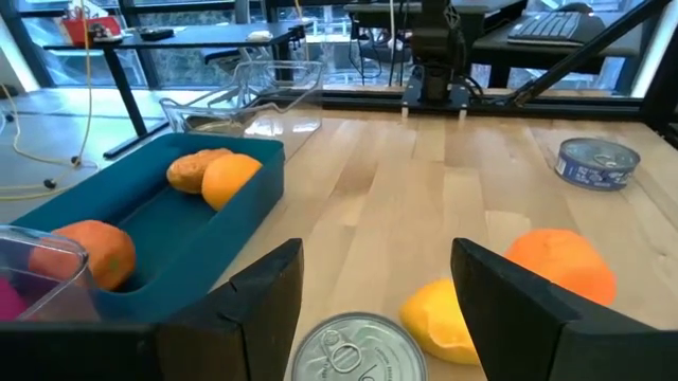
Prompt: Work out how far the blue bin located at <159, 238> is from the camera's viewpoint.
A) 0.04 m
B) 0.39 m
C) 0.09 m
D) 0.19 m
Response: B

Prompt: Could you estimate how far pixel <120, 163> is from the camera?
A) 0.60 m
B) 0.42 m
Response: B

Prompt: Pixel <120, 163> is how far from the blue bin located at <159, 238>?
A) 0.19 m
B) 0.11 m
Response: B

Prompt: In this picture, how far from the camera is pixel <341, 365>?
A) 0.22 m
B) 0.11 m
C) 0.42 m
Response: A

Prompt: how far behind pixel <282, 323>, depth-wise, is the silver can located at <355, 347>?
A) 0.03 m
B) 0.07 m
C) 0.15 m
D) 0.02 m
Response: C

Prompt: the depth at pixel <249, 187>?
A) 0.09 m
B) 0.36 m
C) 0.18 m
D) 0.04 m
Response: B

